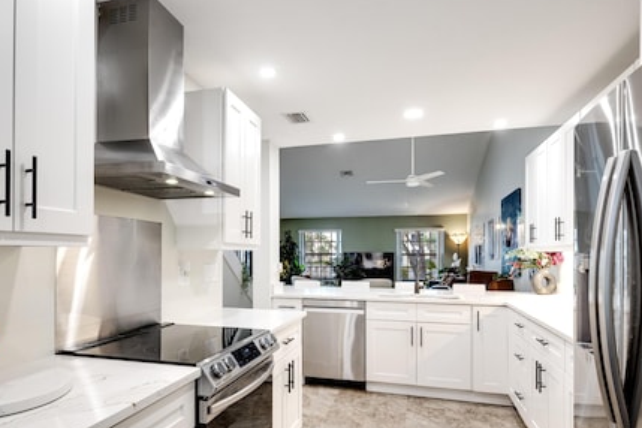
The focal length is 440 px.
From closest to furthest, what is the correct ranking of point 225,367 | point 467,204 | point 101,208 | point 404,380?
point 225,367 → point 101,208 → point 404,380 → point 467,204

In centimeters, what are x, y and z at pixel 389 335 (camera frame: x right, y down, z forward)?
(62, 114, 409)

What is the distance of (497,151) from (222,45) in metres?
6.61

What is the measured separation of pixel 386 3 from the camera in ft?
7.10

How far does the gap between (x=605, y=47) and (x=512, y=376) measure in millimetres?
2415

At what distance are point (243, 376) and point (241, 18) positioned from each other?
1.71 metres

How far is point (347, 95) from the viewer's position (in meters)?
3.29

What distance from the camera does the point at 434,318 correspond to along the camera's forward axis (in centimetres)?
403

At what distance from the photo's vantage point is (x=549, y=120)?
155 inches

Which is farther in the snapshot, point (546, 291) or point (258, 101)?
point (546, 291)

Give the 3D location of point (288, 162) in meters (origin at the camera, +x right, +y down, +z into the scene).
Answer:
(-0.71, -1.03, 9.01)

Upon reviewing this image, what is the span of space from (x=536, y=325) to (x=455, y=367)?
3.91ft

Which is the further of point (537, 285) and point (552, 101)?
point (537, 285)

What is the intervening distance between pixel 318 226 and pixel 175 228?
10447 mm

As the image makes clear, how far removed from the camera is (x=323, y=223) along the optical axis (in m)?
13.0

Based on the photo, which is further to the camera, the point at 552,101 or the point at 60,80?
the point at 552,101

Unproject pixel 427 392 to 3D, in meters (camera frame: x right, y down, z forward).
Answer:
(0.96, 1.64, 4.02)

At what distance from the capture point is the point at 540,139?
6.07 metres

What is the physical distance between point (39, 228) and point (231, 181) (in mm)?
1479

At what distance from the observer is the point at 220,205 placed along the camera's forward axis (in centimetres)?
256

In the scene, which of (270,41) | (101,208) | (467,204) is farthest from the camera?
(467,204)

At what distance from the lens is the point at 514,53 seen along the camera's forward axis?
273 cm

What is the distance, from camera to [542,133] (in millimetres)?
6079
